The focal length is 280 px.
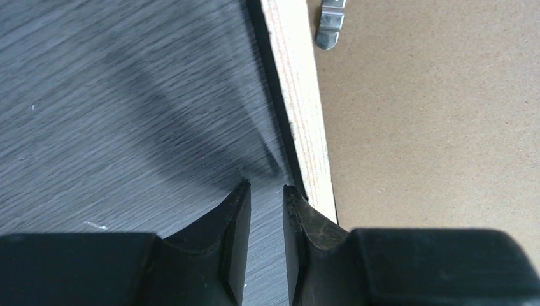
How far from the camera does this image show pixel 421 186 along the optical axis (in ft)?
0.627

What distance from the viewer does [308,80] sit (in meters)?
0.117

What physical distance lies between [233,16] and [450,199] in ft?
0.684

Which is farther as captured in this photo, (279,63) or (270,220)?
(270,220)

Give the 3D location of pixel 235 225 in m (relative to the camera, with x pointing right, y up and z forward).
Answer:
(-0.011, -0.022, 0.087)

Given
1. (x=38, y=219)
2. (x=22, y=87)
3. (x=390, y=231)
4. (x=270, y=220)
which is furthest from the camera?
(x=270, y=220)

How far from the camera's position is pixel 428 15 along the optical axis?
0.386 ft

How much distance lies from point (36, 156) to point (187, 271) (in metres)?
0.097

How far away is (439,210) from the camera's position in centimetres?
21.6

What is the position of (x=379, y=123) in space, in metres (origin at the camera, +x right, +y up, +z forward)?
(0.059, 0.016, 0.147)

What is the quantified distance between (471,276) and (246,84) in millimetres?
101

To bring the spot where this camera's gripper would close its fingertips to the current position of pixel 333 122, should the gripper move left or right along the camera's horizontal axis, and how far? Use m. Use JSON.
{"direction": "right", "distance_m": 0.034}

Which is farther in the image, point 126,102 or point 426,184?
point 426,184

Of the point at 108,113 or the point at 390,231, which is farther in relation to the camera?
the point at 108,113

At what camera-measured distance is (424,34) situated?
12.3 cm

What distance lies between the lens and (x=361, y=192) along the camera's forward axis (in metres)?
0.177

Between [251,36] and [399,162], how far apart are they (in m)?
0.120

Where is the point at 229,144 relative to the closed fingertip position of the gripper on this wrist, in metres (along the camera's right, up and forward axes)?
(-0.017, 0.023, -0.019)

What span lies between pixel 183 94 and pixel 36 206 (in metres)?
0.080

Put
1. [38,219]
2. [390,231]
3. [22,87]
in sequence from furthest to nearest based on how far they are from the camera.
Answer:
1. [38,219]
2. [22,87]
3. [390,231]

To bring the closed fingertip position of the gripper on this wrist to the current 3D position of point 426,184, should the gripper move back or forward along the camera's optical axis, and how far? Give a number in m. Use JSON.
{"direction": "forward", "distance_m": 0.042}

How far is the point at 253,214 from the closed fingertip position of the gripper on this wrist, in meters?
0.024

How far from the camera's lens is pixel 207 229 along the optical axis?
0.272ft

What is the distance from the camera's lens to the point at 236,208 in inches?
4.09

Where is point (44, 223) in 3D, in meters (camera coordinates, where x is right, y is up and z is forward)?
(-0.102, -0.031, 0.123)

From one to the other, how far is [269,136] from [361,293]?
10.6cm

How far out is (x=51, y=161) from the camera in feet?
0.353
